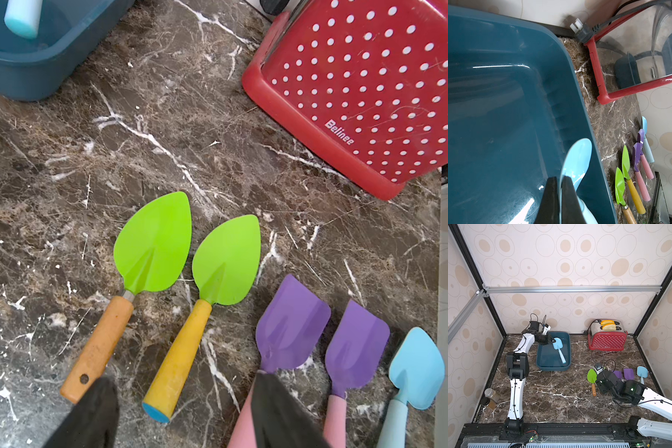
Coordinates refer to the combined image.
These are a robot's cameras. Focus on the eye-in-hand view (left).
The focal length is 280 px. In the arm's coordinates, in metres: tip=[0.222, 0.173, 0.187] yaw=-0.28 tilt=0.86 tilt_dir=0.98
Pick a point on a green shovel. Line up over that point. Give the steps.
Green shovel: pixel (226, 262)
Where the gripper would land: (120, 355)
Error right in the image ≈ 0.107 m
Error up in the image ≈ 0.089 m
Image right, in the arm's axes = (cos(yaw), sin(yaw)) = (cos(-0.28), sin(-0.28)) = (0.961, -0.276)
Image up, in the arm's axes = (-sin(yaw), cos(yaw)) = (0.276, 0.961)
Move = error right · image right + error up · image up = 0.107 · (0.961, -0.276) + 0.089 · (0.276, 0.961) = (0.127, 0.056) m
Target = tip + move = (0.222, 0.173) + (0.127, 0.056) = (0.349, 0.229) m
Length of the move = √(0.127² + 0.056²) = 0.139 m
Lined up to begin with (within 0.02 m)? 0.139 ≥ 0.02, so no
